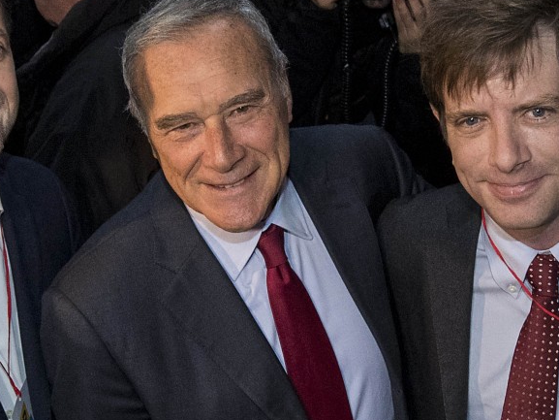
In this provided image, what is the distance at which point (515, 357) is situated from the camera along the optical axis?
2166 mm

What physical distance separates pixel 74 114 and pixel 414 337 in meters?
1.22

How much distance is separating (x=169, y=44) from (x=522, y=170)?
31.7 inches

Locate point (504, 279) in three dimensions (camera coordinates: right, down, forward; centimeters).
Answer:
(51, 16, 226)

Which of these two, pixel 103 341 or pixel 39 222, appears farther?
pixel 39 222

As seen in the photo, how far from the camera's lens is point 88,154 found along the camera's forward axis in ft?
9.63

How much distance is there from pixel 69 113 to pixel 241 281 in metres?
0.96

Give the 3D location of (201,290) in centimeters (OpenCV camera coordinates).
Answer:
(-17, 17, 220)

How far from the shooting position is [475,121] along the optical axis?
7.21 feet

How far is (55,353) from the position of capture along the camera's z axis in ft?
7.11

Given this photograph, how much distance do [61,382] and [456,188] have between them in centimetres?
102

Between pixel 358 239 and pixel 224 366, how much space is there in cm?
49

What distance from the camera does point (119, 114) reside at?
2.93 meters

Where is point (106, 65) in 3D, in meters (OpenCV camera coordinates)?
(-0.50, -0.42, 2.99)

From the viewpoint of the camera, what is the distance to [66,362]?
7.03 ft

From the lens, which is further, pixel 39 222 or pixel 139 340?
pixel 39 222

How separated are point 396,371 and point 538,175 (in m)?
0.57

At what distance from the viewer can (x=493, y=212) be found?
215 cm

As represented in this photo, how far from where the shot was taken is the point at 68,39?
10.2 feet

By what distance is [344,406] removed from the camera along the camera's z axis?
2254 mm
